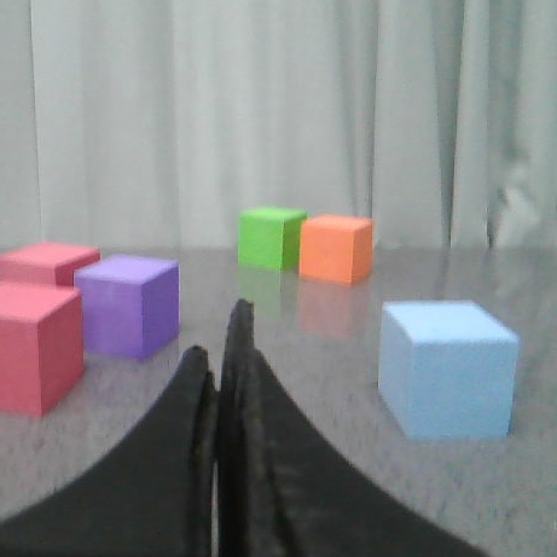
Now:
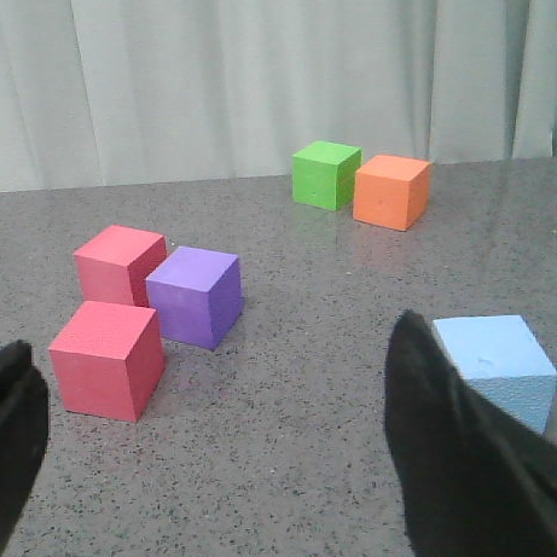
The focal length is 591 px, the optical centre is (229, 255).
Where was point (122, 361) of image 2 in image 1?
[34, 327]
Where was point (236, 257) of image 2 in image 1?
[176, 266]
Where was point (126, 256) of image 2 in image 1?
[55, 259]
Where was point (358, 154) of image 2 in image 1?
[303, 215]
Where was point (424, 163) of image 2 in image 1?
[367, 221]
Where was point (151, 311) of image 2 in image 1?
[76, 290]
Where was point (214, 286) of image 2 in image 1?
[149, 282]
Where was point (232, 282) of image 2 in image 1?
[170, 288]
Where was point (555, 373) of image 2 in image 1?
[514, 343]
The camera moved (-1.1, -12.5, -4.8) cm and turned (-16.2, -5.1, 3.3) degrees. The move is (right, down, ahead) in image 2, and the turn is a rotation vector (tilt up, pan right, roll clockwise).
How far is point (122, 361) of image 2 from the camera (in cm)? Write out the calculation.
Match in image 1: (34, 327)
Lens distortion: small
With the camera's turn undone = (34, 327) rotated by (16.2, 5.1, -3.3) degrees = (90, 168)
Disparity in y = 168 − 361 = -193 px
Pixels from centre = 168 − 255 = -87 px
Depth = (focal length × move down − pixels from centre × move ahead) ÷ disparity = (591 × (-12.5) − (-87) × (-4.8)) ÷ (-193) = (-7387.5 − 417.6) ÷ (-193) = -7805.1 ÷ (-193) = 40.4 cm
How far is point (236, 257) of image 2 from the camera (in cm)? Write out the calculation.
Match in image 1: (176, 266)
Lens distortion: small
With the camera's turn undone = (176, 266) rotated by (16.2, 5.1, -3.3) degrees = (224, 97)
Disparity in y = 97 − 257 = -160 px
Pixels from centre = 97 − 255 = -158 px
Depth = (focal length × move down − pixels from centre × move ahead) ÷ disparity = (591 × (-12.5) − (-158) × (-4.8)) ÷ (-160) = (-7387.5 − 758.4) ÷ (-160) = -8145.9 ÷ (-160) = 50.9 cm
